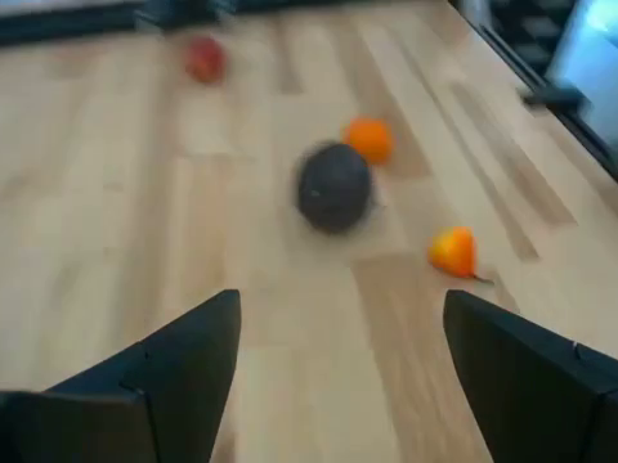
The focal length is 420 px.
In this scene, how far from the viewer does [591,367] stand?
6.5cm

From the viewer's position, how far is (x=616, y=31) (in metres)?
2.13

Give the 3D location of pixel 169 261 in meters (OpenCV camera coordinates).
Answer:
(-0.104, 0.023, 0.312)

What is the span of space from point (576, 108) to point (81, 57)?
0.58 meters

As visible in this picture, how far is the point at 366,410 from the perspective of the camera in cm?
23.3

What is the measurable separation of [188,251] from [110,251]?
6.3 cm

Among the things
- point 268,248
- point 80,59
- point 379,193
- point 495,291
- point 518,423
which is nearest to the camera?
point 518,423

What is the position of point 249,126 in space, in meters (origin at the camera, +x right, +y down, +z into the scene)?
(-0.060, -0.105, 0.418)

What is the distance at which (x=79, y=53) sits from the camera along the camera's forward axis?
547 mm

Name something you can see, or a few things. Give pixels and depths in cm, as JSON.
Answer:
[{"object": "purple ball", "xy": [335, 187], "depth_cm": 28.8}]

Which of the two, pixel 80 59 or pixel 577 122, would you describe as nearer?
pixel 577 122

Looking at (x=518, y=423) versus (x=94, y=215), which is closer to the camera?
(x=518, y=423)

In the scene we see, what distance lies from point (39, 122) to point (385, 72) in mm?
381

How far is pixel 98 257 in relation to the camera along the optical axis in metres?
0.32

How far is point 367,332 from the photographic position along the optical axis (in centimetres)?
26.5

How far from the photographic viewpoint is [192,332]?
7.8 centimetres

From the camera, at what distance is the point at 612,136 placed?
0.37 metres

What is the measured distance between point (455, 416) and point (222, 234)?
204 millimetres
